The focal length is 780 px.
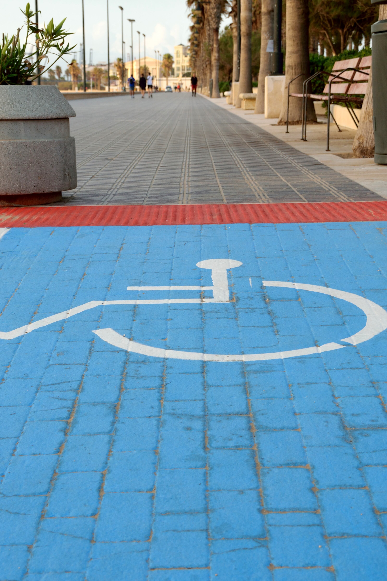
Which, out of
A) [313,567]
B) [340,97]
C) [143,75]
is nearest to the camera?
[313,567]

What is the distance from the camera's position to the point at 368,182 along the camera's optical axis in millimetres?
8939

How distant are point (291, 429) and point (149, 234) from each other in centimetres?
338

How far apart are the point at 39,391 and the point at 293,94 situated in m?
15.3

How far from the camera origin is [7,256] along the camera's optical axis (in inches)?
239

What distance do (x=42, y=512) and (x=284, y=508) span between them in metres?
0.90

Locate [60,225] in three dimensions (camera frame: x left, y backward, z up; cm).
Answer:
(119, -696, 58)

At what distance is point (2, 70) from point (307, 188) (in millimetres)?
3515

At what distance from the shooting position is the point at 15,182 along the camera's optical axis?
7.64 meters

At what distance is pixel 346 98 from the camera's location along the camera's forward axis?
42.9ft

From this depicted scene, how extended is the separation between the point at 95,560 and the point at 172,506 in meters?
0.41

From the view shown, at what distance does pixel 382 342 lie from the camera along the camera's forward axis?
4.41 m

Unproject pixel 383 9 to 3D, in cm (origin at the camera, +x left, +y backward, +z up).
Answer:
(-265, -1096, 391)

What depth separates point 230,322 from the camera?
4734 mm

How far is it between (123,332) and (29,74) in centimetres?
463

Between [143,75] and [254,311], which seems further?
[143,75]

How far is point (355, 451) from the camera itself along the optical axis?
10.8 feet

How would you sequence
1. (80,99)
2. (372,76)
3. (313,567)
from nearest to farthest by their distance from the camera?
(313,567) < (372,76) < (80,99)

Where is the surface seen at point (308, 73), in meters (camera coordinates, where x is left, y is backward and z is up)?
(-2.89, -19.73, 5.44)

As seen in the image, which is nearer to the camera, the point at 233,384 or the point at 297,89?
the point at 233,384

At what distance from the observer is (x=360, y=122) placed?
37.7ft

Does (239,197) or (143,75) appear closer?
(239,197)

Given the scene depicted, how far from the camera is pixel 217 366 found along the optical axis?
163 inches
